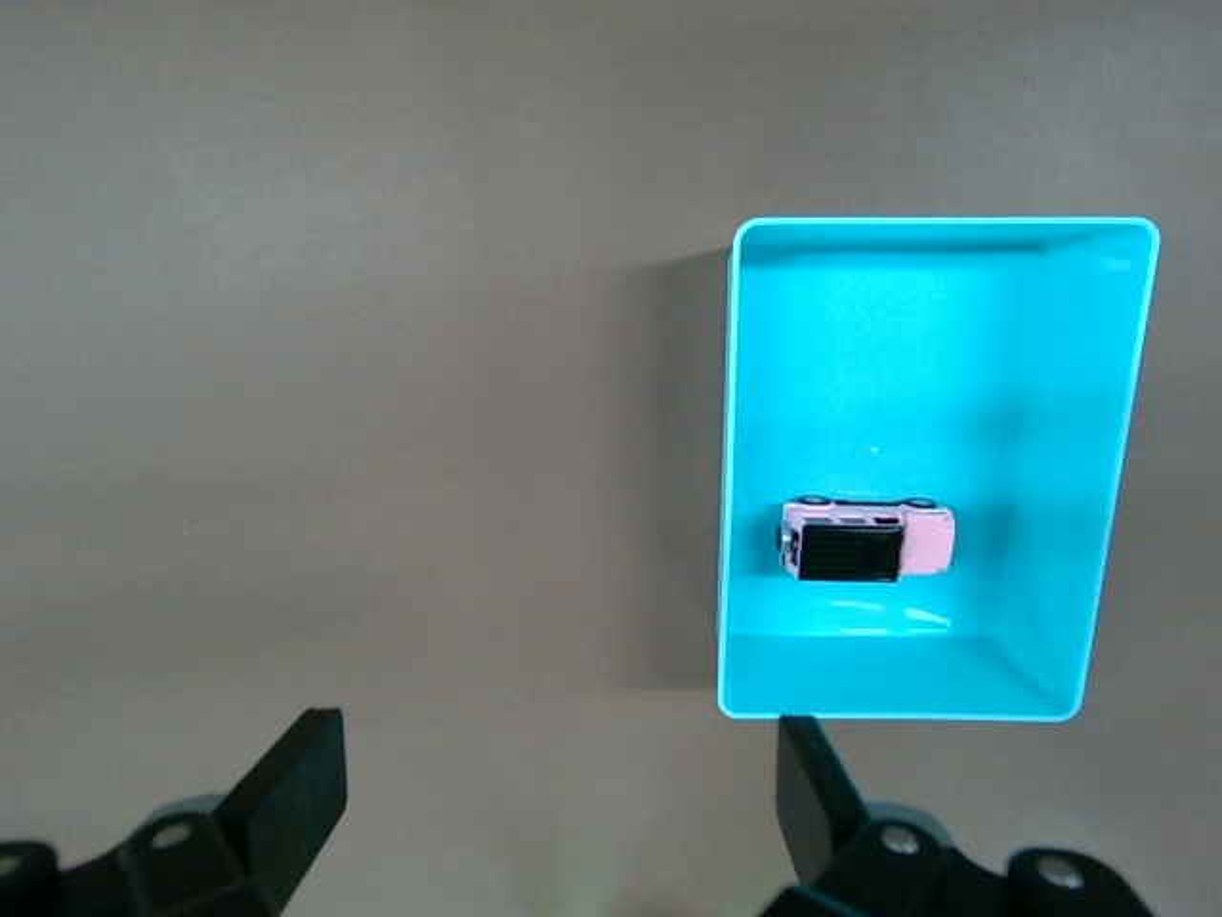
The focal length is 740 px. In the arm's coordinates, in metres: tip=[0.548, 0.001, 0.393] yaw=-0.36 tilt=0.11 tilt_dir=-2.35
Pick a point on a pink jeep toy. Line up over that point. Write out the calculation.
Pink jeep toy: pixel (829, 539)
Spot straight below the gripper: (618, 427)
Gap right in the picture ≈ 0.148 m
Gap up in the picture ≈ -0.072 m
Picture right, in the arm's axes = (cos(yaw), sin(yaw)) = (cos(-0.36), sin(-0.36)) = (0.936, -0.352)
Picture up, in the arm's axes = (-sin(yaw), cos(yaw)) = (0.352, 0.936)
Move = gap right × picture right + gap up × picture up = 0.148 × (0.936, -0.352) + (-0.072) × (0.352, 0.936) = (0.113, -0.119) m
Target = tip + move = (0.548, 0.001) + (0.113, -0.119) = (0.661, -0.118) m
Length of the move = √(0.113² + (-0.119)²) = 0.164 m
Lined up already (within 0.02 m)? 0.164 ≥ 0.02, so no
